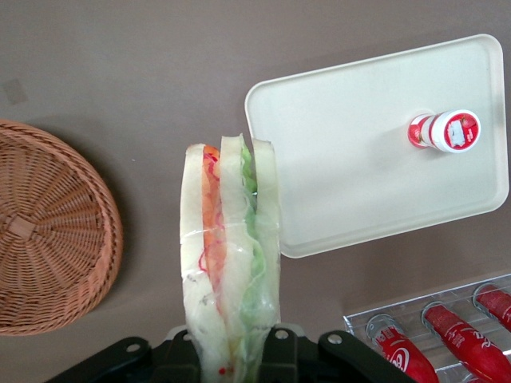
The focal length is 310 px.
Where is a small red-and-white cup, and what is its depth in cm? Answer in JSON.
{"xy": [445, 132], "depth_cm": 38.9}
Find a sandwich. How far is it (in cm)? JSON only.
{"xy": [230, 255], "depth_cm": 12.7}
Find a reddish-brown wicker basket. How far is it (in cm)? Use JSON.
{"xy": [48, 240], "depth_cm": 44.0}
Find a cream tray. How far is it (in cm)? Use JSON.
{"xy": [351, 159], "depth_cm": 45.9}
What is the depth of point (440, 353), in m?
0.508
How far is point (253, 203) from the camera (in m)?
0.150
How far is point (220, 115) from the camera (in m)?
0.437
